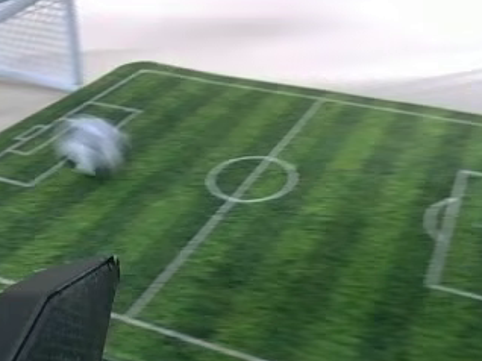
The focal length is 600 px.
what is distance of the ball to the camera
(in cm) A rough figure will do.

24

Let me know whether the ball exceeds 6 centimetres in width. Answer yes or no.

no

